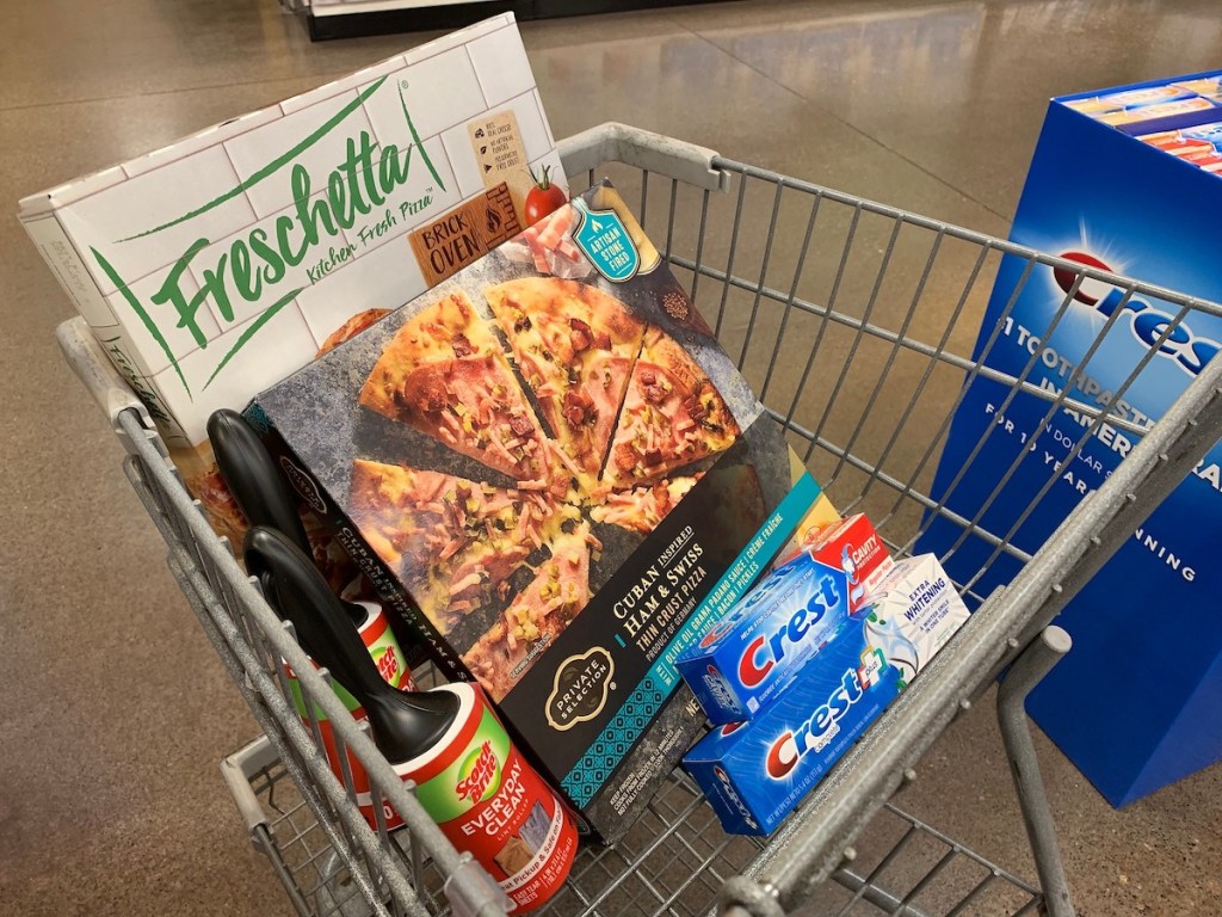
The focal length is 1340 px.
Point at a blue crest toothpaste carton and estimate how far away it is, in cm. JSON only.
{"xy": [827, 701], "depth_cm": 64.9}
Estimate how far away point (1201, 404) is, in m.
0.591
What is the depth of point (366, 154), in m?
0.664
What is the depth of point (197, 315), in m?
0.608
